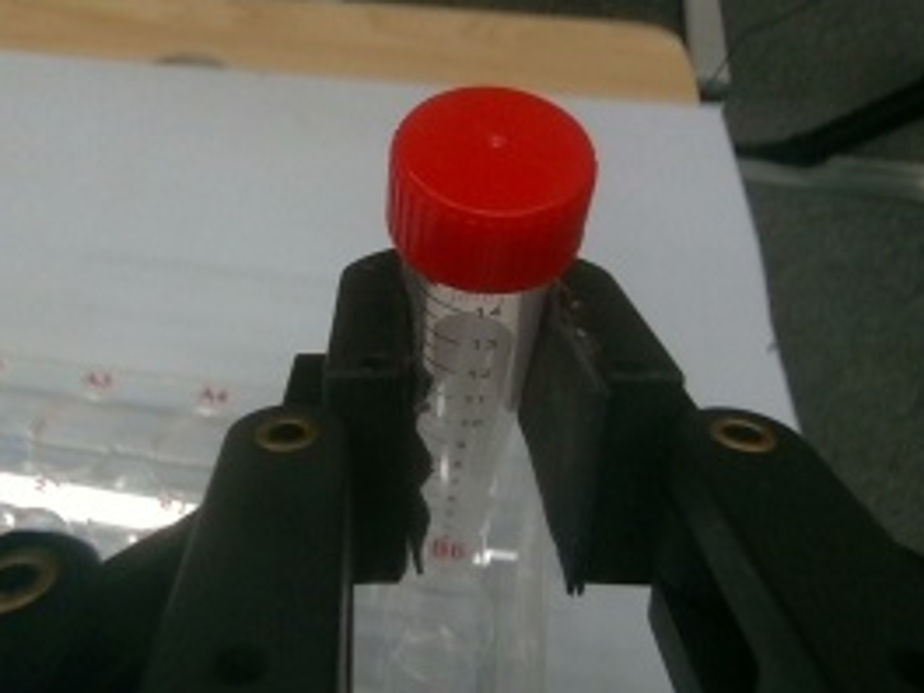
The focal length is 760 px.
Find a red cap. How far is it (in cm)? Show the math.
Location: (491, 148)
Endpoints: (491, 89), (491, 292)
Span in the image = 292 - 89 = 203 px
Physical span: about 2.1 cm
Depth = focal length * physical span / span in the image = 760 * 2.1 / 203 = 7.9 cm
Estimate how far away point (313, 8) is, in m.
0.409
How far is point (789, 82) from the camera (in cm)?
135.9
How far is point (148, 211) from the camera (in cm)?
28.3
